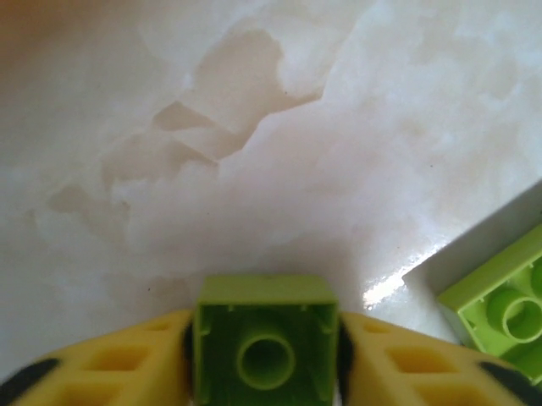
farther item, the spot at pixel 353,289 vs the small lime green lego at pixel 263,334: the spot at pixel 353,289
